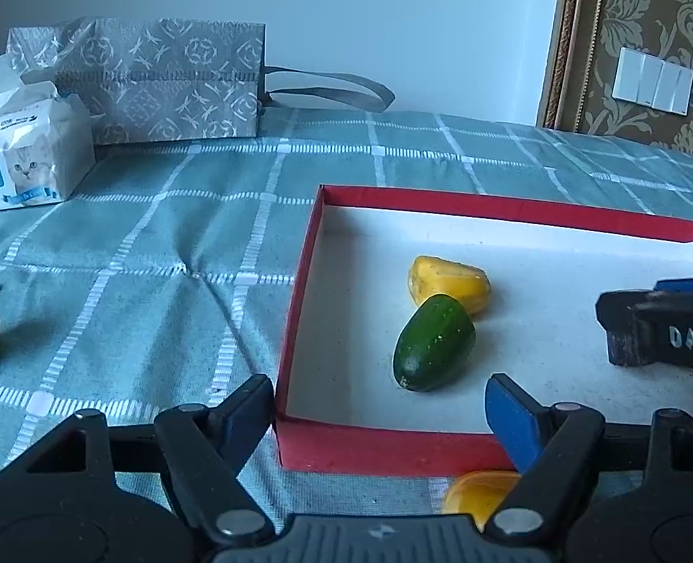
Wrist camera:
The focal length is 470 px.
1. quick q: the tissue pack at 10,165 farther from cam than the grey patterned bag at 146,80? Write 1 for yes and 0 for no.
0
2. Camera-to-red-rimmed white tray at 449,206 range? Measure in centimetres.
30.5 centimetres
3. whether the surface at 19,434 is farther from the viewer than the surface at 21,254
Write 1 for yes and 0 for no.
0
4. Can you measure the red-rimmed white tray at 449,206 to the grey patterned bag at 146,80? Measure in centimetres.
32.9 centimetres
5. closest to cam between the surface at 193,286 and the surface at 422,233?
the surface at 193,286
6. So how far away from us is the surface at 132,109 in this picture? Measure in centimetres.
41.4 centimetres
